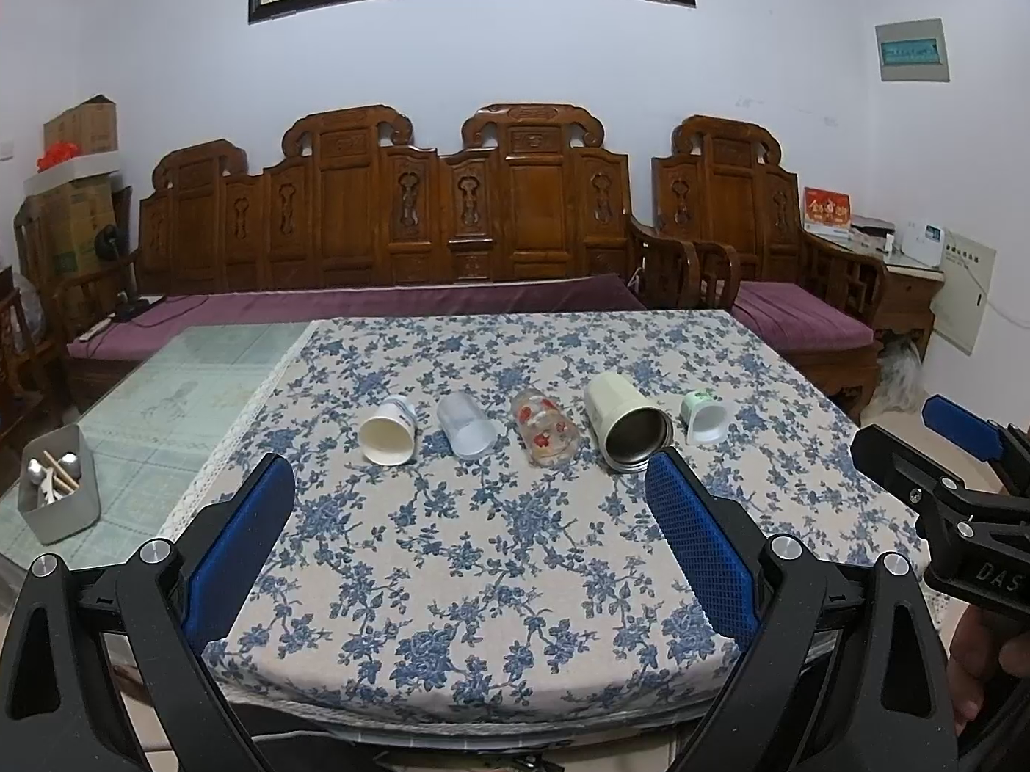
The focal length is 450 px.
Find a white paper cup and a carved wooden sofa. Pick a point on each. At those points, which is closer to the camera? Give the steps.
White paper cup: at (388, 434), depth ≈ 53.7 cm
Carved wooden sofa: at (399, 242), depth ≈ 162.8 cm
Depths: 53.7 < 162.8
Closer: white paper cup
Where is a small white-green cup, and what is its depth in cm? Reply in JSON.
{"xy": [705, 418], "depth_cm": 54.0}
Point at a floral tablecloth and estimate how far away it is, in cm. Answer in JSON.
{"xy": [473, 565], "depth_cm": 40.0}
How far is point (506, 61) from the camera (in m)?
1.47
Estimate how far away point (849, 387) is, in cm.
110.1
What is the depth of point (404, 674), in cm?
28.5
